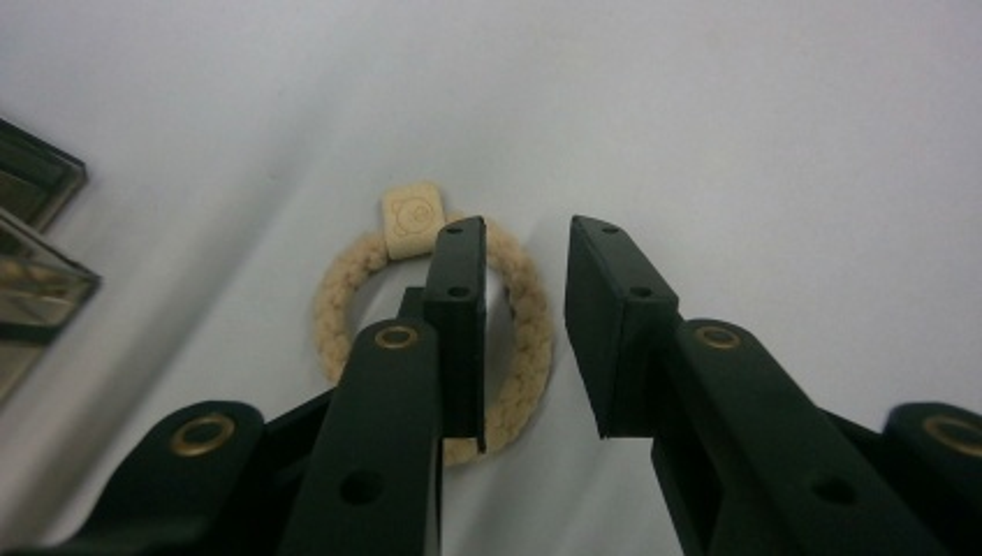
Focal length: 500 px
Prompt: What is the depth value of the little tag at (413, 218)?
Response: 11.9 cm

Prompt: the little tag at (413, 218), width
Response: 1.5 cm

